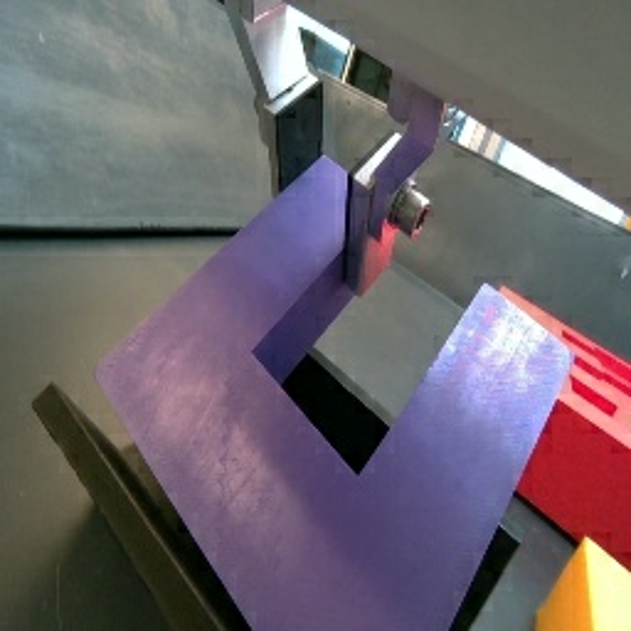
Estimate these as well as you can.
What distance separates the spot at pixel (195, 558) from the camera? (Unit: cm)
16

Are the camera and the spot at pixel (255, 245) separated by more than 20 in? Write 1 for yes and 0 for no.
0

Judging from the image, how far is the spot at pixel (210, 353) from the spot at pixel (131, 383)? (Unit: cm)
3

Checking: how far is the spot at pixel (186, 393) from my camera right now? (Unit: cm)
15

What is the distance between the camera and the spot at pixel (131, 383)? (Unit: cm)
16

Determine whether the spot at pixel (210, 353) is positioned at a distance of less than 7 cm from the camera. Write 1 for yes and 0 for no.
0

